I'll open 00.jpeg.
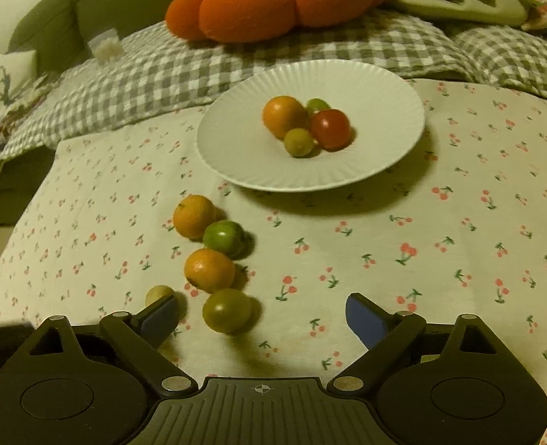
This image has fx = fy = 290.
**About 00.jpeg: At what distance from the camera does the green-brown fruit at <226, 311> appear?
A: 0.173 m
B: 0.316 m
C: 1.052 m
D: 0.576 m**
A

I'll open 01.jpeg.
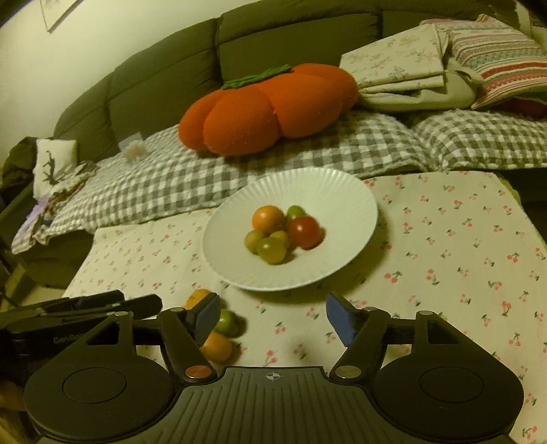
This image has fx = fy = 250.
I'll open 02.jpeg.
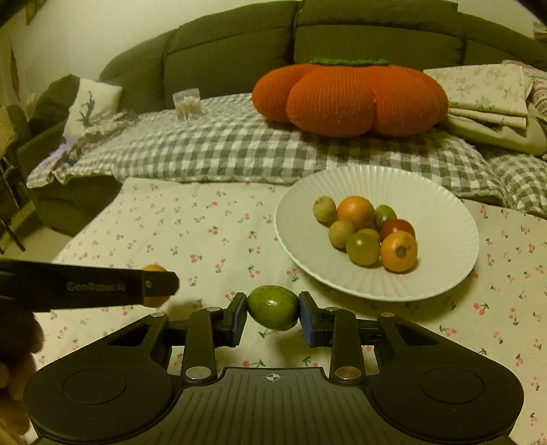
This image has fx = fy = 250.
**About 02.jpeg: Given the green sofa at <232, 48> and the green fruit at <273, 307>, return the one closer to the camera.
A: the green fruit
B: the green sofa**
A

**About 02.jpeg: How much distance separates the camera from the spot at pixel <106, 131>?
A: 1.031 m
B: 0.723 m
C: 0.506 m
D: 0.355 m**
B

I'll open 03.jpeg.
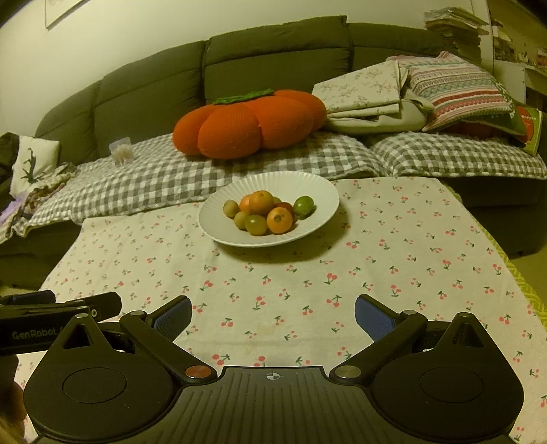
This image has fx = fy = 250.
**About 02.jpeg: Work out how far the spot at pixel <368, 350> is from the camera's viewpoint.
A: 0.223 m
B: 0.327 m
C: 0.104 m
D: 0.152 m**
D

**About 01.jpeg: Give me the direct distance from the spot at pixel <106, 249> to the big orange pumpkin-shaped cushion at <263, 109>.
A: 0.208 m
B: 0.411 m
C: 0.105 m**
B

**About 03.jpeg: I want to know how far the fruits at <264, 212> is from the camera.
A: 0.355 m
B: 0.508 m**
A

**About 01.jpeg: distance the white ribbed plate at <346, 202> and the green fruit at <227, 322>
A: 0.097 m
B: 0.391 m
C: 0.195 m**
C

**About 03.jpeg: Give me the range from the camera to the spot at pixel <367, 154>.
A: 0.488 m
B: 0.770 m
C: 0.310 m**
A

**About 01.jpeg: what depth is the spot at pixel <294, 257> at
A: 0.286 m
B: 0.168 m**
A

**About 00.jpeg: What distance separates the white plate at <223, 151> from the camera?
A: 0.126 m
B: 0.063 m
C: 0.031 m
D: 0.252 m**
D

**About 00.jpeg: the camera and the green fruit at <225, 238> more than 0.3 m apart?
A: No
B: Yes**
A

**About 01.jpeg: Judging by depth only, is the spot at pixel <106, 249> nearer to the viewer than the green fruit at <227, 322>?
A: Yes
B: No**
B

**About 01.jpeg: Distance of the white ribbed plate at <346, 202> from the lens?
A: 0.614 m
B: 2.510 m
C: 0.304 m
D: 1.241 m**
C

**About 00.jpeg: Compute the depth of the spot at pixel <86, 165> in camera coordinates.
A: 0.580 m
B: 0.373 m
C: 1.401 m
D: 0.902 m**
B

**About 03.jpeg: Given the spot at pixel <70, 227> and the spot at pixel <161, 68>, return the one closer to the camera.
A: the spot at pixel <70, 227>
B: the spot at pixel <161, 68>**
A

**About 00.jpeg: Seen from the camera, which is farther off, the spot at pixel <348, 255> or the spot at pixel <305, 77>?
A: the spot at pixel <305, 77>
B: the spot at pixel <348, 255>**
A

